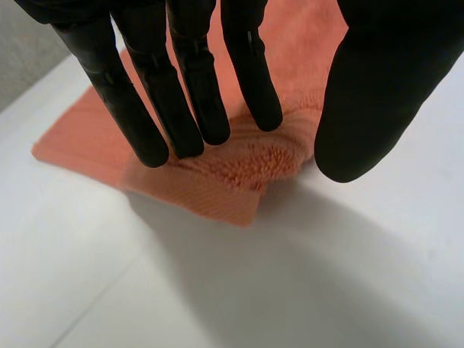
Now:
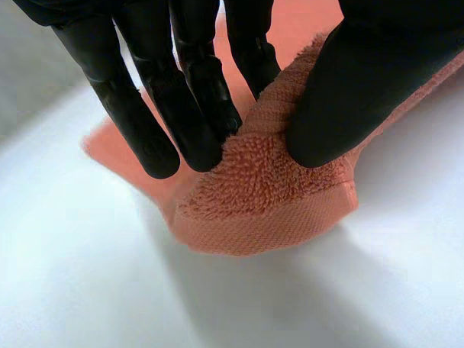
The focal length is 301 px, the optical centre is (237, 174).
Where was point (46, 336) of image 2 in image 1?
[23, 281]
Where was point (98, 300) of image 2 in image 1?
[69, 243]
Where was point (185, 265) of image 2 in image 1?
[145, 200]
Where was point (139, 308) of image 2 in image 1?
[105, 241]
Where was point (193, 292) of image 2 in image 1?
[152, 218]
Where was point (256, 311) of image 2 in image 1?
[203, 220]
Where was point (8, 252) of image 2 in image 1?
out of view
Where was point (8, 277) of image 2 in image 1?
out of view
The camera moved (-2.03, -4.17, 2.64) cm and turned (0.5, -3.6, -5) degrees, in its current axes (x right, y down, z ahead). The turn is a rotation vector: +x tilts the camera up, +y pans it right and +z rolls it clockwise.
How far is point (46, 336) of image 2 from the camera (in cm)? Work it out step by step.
Match in image 1: (23, 281)
Lens distortion: small
With the camera's turn undone = (23, 281) rotated by (-0.5, 3.6, 5) degrees = (42, 262)
Shift in y = 262 - 336 = -74 px
Pixels from centre = 262 - 174 = 88 px
Depth = (focal length × move down - pixels from centre × move ahead) / shift = (301 × (-4.17) - 88 × 2.64) / (-74) = (-1255.17 - 232.32) / (-74) = -1487.49 / (-74) = 20.1 cm
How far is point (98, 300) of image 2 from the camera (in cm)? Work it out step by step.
Match in image 1: (69, 243)
Lens distortion: small
With the camera's turn undone = (69, 243) rotated by (-0.5, 3.6, 5) degrees = (87, 230)
Shift in y = 230 - 300 = -70 px
Pixels from centre = 230 - 174 = 56 px
Depth = (focal length × move down - pixels from centre × move ahead) / shift = (301 × (-4.17) - 56 × 2.64) / (-70) = (-1255.17 - 147.84) / (-70) = -1403.01 / (-70) = 20.0 cm
